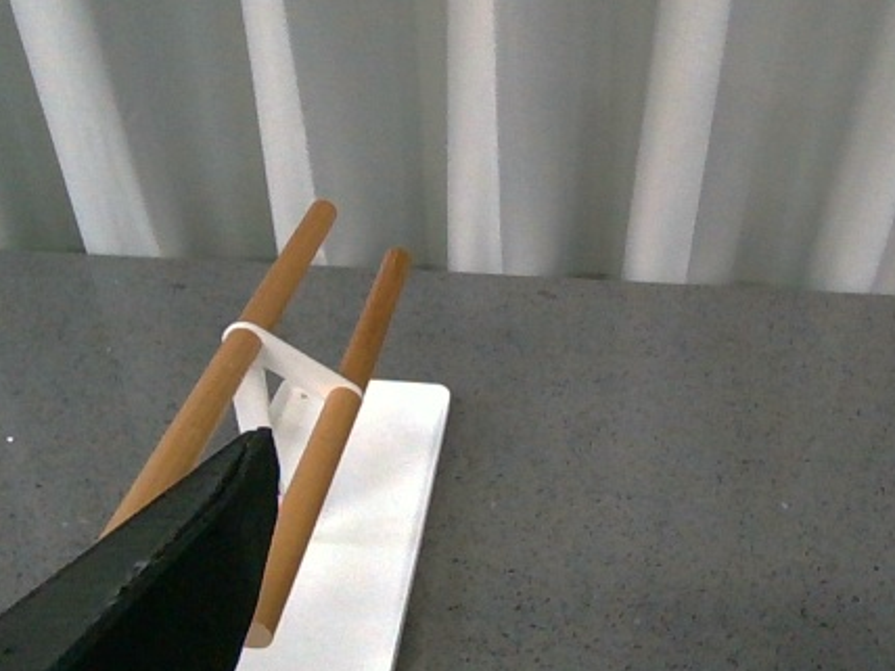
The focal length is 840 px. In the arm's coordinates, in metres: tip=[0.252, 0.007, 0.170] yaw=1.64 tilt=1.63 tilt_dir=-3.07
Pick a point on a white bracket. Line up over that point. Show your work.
White bracket: pixel (295, 373)
Going straight down, the gripper lands: below the image
Error right in the image ~ -0.109 m
Error up in the image ~ 0.230 m
Image right, in the arm's axes = (cos(yaw), sin(yaw)) = (cos(1.64), sin(1.64)) = (-0.069, 0.998)
Image up, in the arm's axes = (-sin(yaw), cos(yaw)) = (-0.998, -0.069)
Move = error right * image right + error up * image up = -0.109 * (-0.069, 0.998) + 0.230 * (-0.998, -0.069) = (-0.222, -0.125) m
Goal = tip + move = (0.252, 0.007) + (-0.222, -0.125) = (0.030, -0.118) m
Length of the move = sqrt((-0.222)**2 + (-0.125)**2) = 0.255 m
Already lined up (within 0.02 m)? 0.255 >= 0.02, so no
